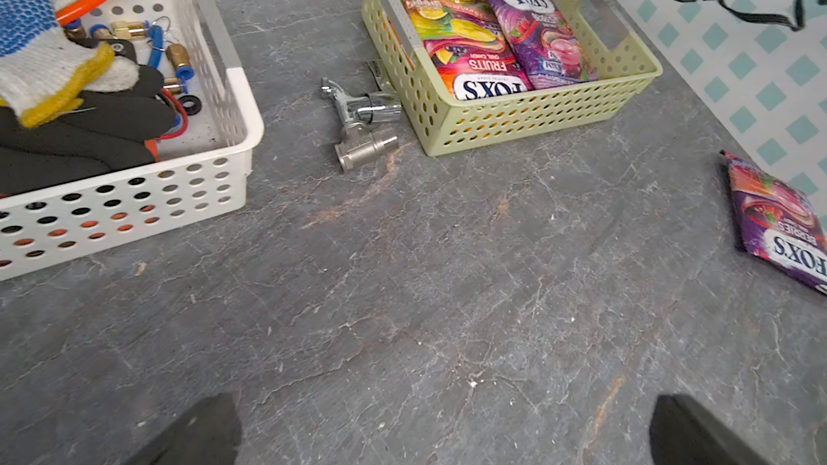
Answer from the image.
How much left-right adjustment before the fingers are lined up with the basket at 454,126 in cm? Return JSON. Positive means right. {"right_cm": 1.6}
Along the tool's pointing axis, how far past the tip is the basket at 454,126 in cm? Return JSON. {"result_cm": 30.0}
